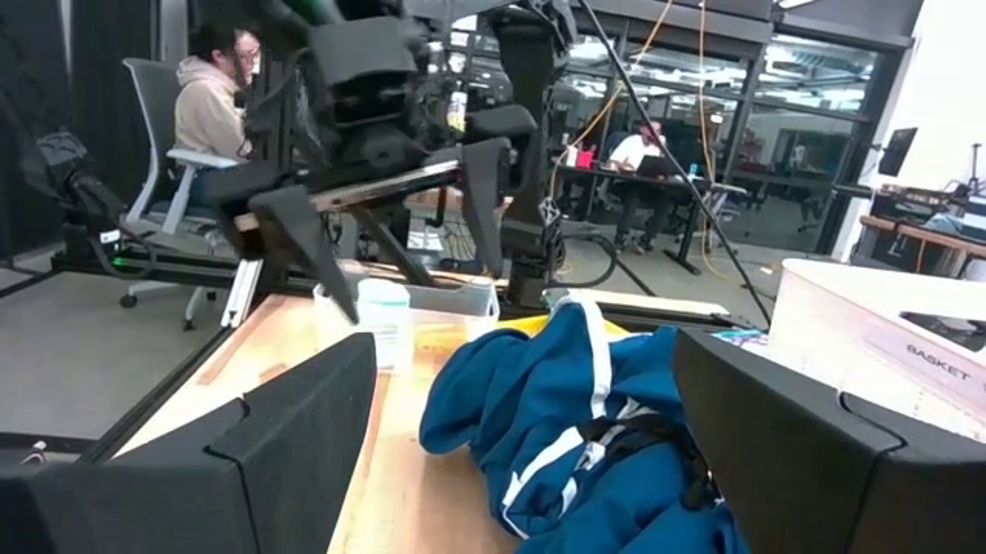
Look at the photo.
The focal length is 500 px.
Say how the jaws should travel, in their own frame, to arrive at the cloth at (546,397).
right by 2.6 centimeters / down by 13.4 centimeters / forward by 18.3 centimeters
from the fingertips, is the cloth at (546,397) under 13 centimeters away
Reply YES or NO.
NO
